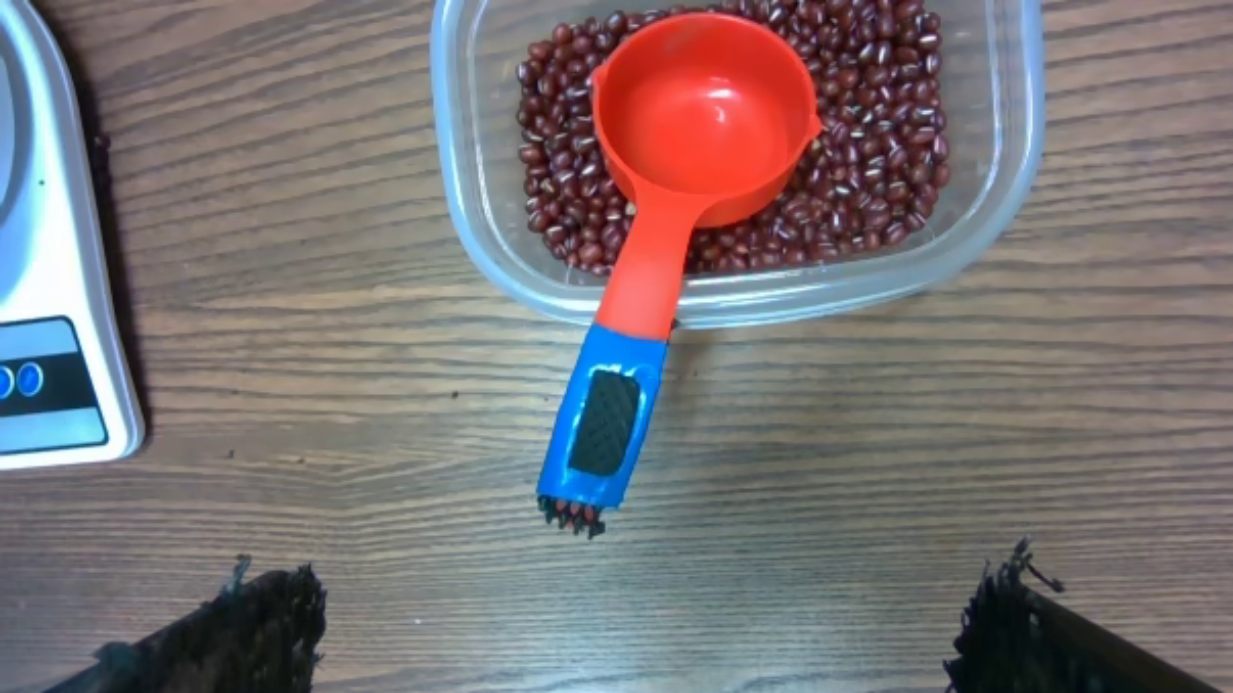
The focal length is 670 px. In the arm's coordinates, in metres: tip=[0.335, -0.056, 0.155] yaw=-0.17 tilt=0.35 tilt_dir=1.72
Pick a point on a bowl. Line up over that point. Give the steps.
Bowl: at (743, 297)
Going straight down, the gripper lands at: (699, 415)
Error right in the picture ≈ 0.015 m
Error up in the picture ≈ 0.045 m
Picture right, in the arm's axes = (cos(yaw), sin(yaw)) = (cos(-0.17), sin(-0.17)) = (0.986, -0.169)
Picture up, in the arm's axes = (-sin(yaw), cos(yaw)) = (0.169, 0.986)
Move = error right * picture right + error up * picture up = 0.015 * (0.986, -0.169) + 0.045 * (0.169, 0.986) = (0.022, 0.042) m
Target = tip + move = (0.335, -0.056) + (0.022, 0.042) = (0.357, -0.014) m
Distance to move = sqrt(0.022^2 + 0.042^2) = 0.047 m
Already lined up (within 0.02 m)? 0.047 >= 0.02, so no
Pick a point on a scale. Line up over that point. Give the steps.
Scale: at (70, 409)
Going straight down, the gripper lands at: (699, 415)
Error right in the picture ≈ -0.262 m
Error up in the picture ≈ -0.004 m
Picture right, in the arm's axes = (cos(yaw), sin(yaw)) = (cos(-0.17), sin(-0.17)) = (0.986, -0.169)
Picture up, in the arm's axes = (-sin(yaw), cos(yaw)) = (0.169, 0.986)
Move = error right * picture right + error up * picture up = -0.262 * (0.986, -0.169) + (-0.004) * (0.169, 0.986) = (-0.259, 0.040) m
Target = tip + move = (0.335, -0.056) + (-0.259, 0.040) = (0.076, -0.016) m
Distance to move = sqrt((-0.259)^2 + 0.040^2) = 0.262 m
Already lined up (within 0.02 m)? 0.262 >= 0.02, so no
